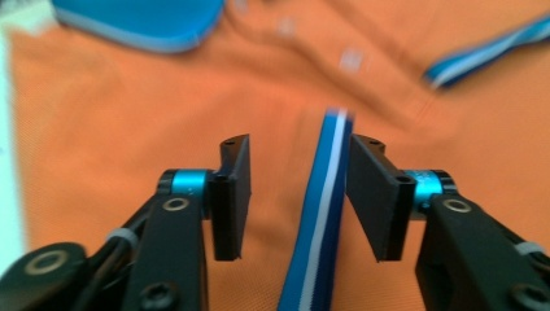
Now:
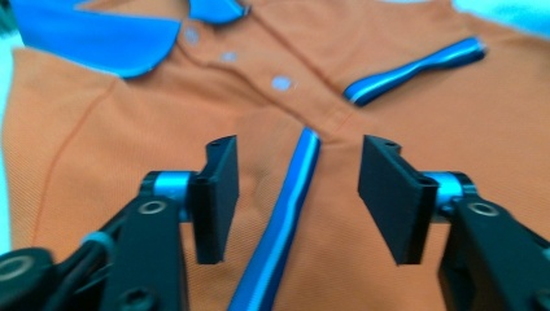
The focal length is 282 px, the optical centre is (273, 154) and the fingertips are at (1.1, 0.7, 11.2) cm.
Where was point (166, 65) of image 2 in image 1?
[215, 40]
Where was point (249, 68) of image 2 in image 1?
[312, 44]
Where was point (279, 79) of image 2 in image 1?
[347, 59]
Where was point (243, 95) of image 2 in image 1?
[305, 77]
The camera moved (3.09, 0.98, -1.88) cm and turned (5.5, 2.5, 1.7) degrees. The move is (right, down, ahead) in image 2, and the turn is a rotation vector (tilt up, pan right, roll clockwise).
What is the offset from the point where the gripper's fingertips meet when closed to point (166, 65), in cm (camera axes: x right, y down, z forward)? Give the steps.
In image 1: (215, 40)
Lens distortion: small
Without the rotation = (215, 40) rotated by (-5.5, -2.5, -1.7) degrees = (201, 71)
Shift in x = 201 - 166 = 35 px
Pixels from centre = 201 - 273 = -72 px
Depth = (focal length × move right - pixels from centre × move ahead) / shift = (282 × 3.09 - (-72) × (-1.88)) / 35 = (871.38 - 135.36) / 35 = 736.02 / 35 = 21.0 cm
Right of the camera = (x - centre x) × depth / focal length = (166 - 273) × 21.0 / 282 = -8.0 cm
Down from the camera = (y - centre y) × depth / focal length = (65 - 154) × 21.0 / 282 = -6.6 cm
From the fingertips = (right, down, depth) - fingertips = (-8.0, -6.6, 21.0) - (1.1, 0.7, 11.2) = (-9.1, -7.3, 9.8) cm
Between the fingers? no
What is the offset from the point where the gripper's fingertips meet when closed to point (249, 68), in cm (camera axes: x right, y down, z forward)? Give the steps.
In image 1: (312, 44)
Lens distortion: small
Without the rotation = (312, 44) rotated by (-5.5, -2.5, -1.7) degrees = (296, 74)
Shift in x = 296 - 249 = 47 px
Pixels from centre = 296 - 273 = 23 px
Depth = (focal length × move right - pixels from centre × move ahead) / shift = (282 × 3.09 - 23 × (-1.88)) / 47 = (871.38 - (-43.24)) / 47 = 914.62 / 47 = 19.5 cm
Right of the camera = (x - centre x) × depth / focal length = (249 - 273) × 19.5 / 282 = -1.7 cm
Down from the camera = (y - centre y) × depth / focal length = (68 - 154) × 19.5 / 282 = -5.9 cm
From the fingertips = (right, down, depth) - fingertips = (-1.7, -5.9, 19.5) - (1.1, 0.7, 11.2) = (-2.8, -6.6, 8.3) cm
Between the fingers? no
